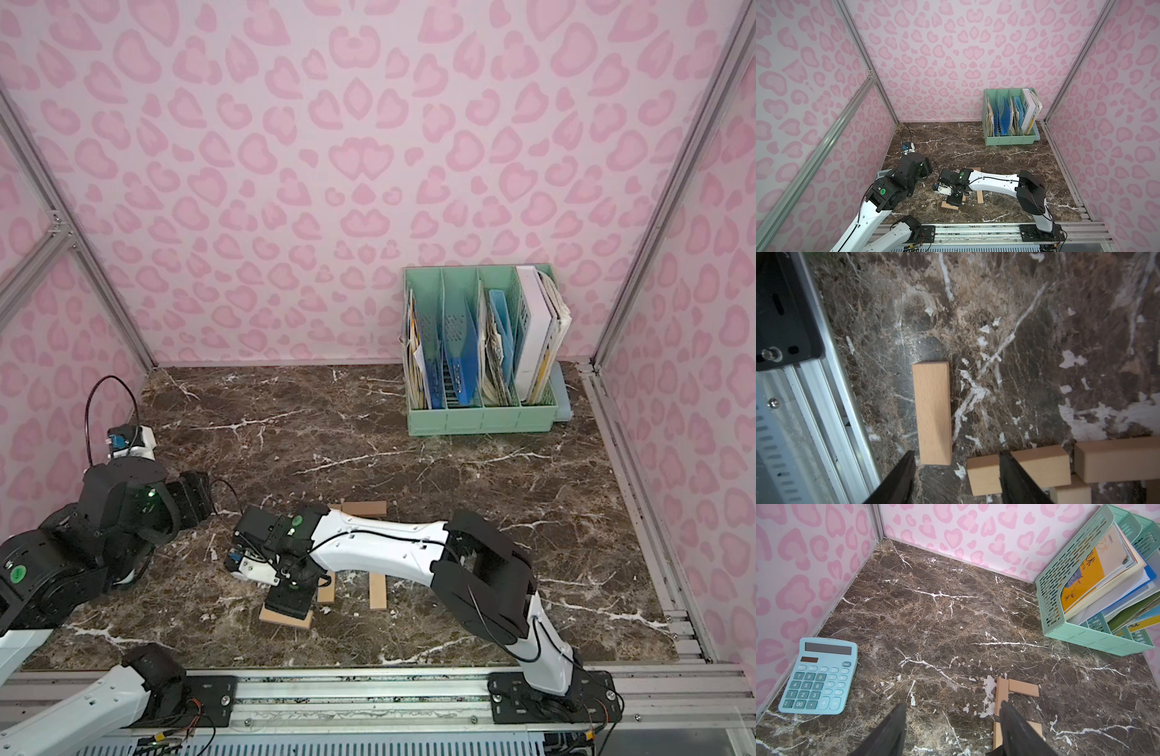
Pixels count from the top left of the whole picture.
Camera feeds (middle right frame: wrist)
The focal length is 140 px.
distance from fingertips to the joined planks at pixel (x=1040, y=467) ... 0.085 m
